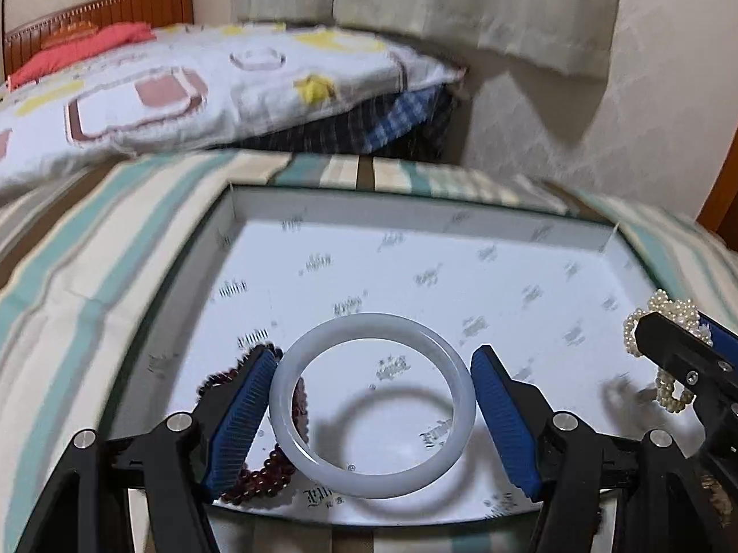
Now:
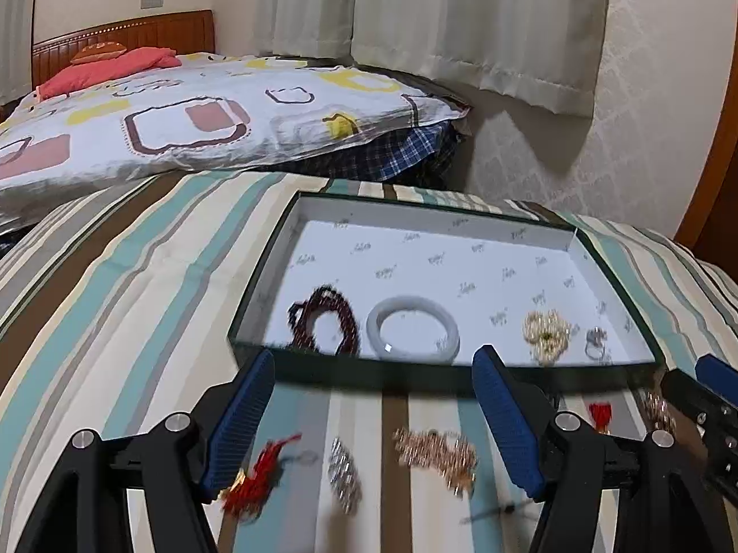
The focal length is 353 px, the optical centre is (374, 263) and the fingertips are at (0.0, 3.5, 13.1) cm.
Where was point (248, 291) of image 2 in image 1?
[132, 350]
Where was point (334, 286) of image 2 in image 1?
[271, 337]
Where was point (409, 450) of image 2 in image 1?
out of view
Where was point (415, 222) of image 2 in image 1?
[397, 218]
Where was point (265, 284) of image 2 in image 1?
[168, 334]
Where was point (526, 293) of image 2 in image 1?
[555, 330]
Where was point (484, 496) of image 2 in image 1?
out of view
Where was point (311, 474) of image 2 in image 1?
out of view
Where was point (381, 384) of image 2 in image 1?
[331, 521]
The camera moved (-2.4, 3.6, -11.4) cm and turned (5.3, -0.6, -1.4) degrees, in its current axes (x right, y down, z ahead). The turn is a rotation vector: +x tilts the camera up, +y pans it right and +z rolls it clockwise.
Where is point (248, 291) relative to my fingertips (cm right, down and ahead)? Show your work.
Match in image 1: (132, 350)
Lens distortion: too large to triangulate
Depth ≈ 23.1 cm
Right of the camera ≈ -8.7 cm
Down from the camera ≈ 1.9 cm
From the fingertips = (right, down, depth) - fingertips = (-8.7, 1.9, 23.1) - (0.0, 3.5, 13.1) = (-8.7, -1.6, 10.0) cm
Would the fingertips close on that exact spot? no
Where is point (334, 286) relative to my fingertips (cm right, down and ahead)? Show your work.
Match in image 1: (271, 337)
Lens distortion: small
Corrected for the turn = (271, 337) rotated by (-5.3, 0.6, 1.4) degrees = (270, 369)
Parallax in y = 369 - 286 = 83 px
Pixels from centre = 369 - 263 = 106 px
Depth = (focal length * move down - pixels from centre * move ahead) / parallax = (353 * 3.6 - 106 * (-11.4)) / 83 = (1270.8 - (-1208.4)) / 83 = 2479.2 / 83 = 29.9 cm
Right of the camera = (x - centre x) * depth / focal length = (334 - 374) * 29.9 / 353 = -3.4 cm
Down from the camera = (y - centre y) * depth / focal length = (286 - 263) * 29.9 / 353 = 1.9 cm
From the fingertips = (right, down, depth) - fingertips = (-3.4, 1.9, 29.9) - (0.0, 3.5, 13.1) = (-3.4, -1.6, 16.8) cm
Would the fingertips close on that exact spot? no
